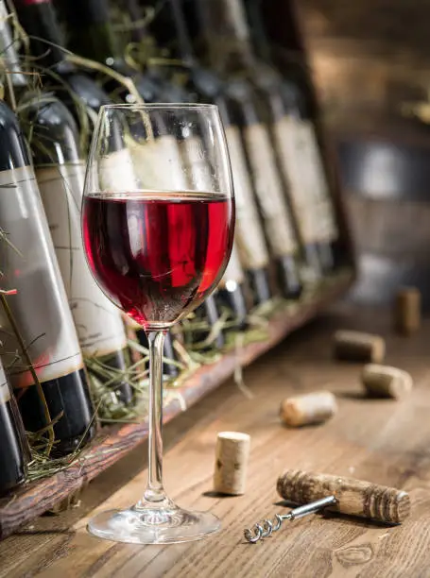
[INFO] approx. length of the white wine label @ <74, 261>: 4.2 in
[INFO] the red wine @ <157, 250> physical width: 2.8 in
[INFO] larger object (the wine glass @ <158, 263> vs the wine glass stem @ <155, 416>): the wine glass
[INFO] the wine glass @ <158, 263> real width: 2.7 in
